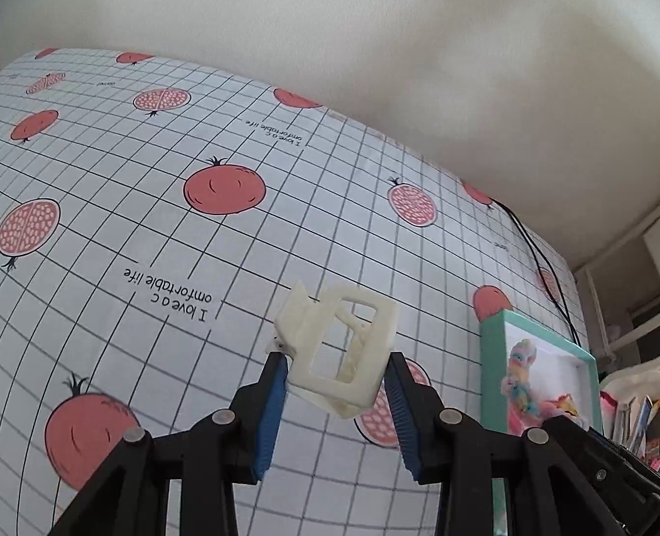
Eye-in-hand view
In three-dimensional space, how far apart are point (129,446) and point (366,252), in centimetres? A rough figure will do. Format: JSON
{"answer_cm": 23}
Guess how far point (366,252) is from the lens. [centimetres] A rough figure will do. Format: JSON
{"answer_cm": 26}
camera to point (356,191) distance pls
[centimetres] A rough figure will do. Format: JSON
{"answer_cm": 30}
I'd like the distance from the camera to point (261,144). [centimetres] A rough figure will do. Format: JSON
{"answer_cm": 29}
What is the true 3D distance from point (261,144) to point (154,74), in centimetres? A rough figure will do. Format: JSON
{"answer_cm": 23}
